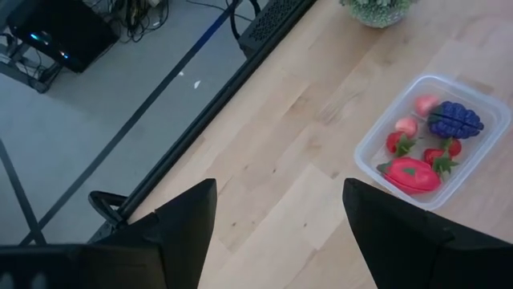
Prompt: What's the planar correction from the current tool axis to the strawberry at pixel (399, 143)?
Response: right by 18.5 centimetres; down by 6.3 centimetres

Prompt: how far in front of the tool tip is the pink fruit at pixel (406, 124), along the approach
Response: 26.5 centimetres

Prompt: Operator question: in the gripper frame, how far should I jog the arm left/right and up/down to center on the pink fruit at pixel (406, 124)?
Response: right by 20.3 centimetres; down by 4.1 centimetres

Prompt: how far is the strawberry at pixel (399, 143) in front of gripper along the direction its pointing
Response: 24.4 centimetres

